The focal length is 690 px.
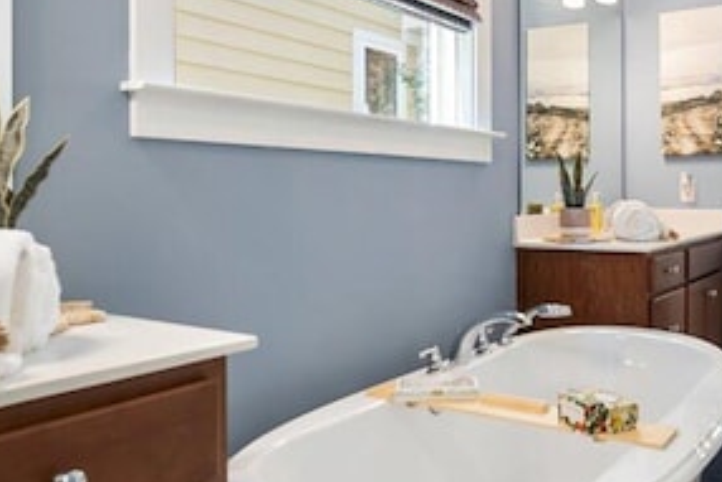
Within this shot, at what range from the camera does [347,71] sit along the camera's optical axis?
2132 millimetres

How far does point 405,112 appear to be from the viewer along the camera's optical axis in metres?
2.25

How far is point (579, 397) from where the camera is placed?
4.67 feet

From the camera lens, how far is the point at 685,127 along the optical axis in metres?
3.18

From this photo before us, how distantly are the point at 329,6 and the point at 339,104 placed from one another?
29 cm

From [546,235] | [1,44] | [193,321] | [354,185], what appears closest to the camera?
[1,44]

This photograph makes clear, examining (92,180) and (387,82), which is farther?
(387,82)

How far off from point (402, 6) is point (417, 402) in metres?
1.23

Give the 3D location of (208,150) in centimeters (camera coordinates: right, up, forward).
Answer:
(-31, 20, 161)

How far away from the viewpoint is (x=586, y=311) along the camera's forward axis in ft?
8.02

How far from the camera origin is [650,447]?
1.24 meters

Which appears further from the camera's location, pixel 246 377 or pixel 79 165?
pixel 246 377

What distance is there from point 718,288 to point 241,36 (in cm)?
240

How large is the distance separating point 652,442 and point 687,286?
1.63 m

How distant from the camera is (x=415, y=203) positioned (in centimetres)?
214

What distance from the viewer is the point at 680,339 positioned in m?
1.90

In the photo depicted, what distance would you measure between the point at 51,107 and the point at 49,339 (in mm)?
507

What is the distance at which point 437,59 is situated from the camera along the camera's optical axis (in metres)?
2.34

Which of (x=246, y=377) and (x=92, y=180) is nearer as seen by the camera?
(x=92, y=180)

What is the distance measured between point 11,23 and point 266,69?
69 centimetres

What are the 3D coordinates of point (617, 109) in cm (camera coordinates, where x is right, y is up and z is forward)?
(134, 69, 336)

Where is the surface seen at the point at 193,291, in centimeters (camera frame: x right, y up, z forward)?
(-33, -10, 160)

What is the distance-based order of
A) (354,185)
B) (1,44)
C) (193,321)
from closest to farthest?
(1,44) < (193,321) < (354,185)
